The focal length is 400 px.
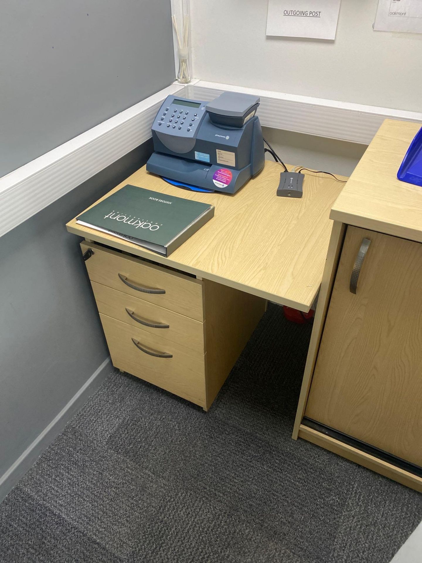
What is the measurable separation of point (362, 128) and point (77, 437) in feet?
4.79

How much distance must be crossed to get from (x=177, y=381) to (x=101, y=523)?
1.61 ft

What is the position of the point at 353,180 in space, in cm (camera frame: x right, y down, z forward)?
(32, -22, 90)

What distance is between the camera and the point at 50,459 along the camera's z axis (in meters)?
1.41

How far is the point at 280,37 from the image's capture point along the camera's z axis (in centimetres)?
134

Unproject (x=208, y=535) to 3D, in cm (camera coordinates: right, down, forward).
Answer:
(-1, 77, 122)

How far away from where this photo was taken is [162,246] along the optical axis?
1.05 metres

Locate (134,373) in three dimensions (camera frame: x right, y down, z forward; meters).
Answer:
(-0.30, 0.36, 1.58)

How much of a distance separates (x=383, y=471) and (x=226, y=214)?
0.98 m

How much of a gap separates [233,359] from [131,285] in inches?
23.2

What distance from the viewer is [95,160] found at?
1217 mm

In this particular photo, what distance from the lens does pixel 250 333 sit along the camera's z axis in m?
1.77

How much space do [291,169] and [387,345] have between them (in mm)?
738

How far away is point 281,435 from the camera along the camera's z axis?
1.46m

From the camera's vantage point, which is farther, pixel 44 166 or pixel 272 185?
pixel 272 185

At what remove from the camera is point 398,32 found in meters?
1.17

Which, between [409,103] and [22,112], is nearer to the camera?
[22,112]

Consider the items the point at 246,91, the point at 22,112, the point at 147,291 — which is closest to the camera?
the point at 22,112

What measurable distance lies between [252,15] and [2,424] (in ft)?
5.01

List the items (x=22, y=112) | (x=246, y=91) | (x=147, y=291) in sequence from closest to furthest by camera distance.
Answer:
1. (x=22, y=112)
2. (x=147, y=291)
3. (x=246, y=91)

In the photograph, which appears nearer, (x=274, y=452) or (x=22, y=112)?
(x=22, y=112)

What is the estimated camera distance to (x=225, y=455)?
1404 millimetres

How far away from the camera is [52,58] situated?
105cm
